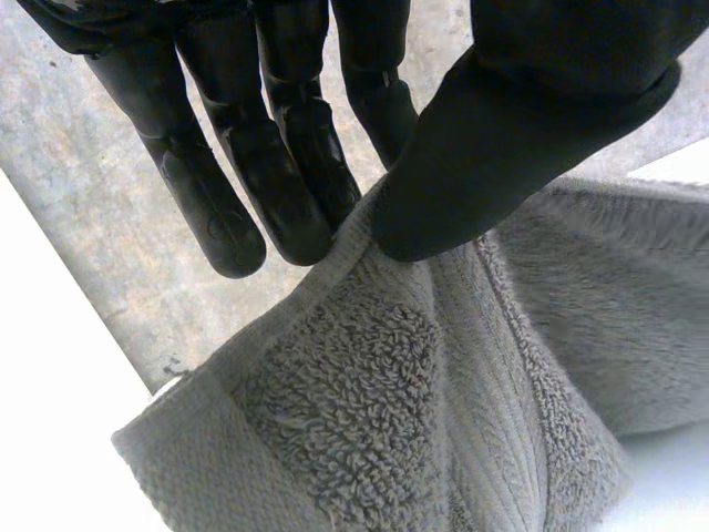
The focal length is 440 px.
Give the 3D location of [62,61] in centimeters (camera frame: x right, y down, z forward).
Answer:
(-37.6, -26.7, 55.3)

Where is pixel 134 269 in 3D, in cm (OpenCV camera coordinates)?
(-33.3, 0.0, 65.1)

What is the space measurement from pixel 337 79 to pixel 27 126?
1.380 ft

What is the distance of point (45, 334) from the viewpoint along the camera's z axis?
0.524 m

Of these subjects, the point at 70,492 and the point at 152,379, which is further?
the point at 152,379

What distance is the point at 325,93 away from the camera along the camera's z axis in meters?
0.640

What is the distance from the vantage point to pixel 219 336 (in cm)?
71.5

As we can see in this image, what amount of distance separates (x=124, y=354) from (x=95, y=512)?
25.6cm

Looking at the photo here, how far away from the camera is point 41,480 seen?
0.438 metres

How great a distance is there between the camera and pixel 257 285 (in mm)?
702

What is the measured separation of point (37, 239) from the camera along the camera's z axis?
0.582m

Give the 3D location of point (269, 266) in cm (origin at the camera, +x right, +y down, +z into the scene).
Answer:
(-13.7, -0.5, 69.8)

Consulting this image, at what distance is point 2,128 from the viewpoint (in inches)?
22.03

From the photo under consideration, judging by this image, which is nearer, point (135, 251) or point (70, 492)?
point (70, 492)

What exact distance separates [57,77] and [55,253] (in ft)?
0.772

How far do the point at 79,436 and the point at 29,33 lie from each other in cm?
49.7

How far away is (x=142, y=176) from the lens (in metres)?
0.615

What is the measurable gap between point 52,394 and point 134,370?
7.53 inches

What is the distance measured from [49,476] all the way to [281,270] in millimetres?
388

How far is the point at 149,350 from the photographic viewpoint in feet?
2.274
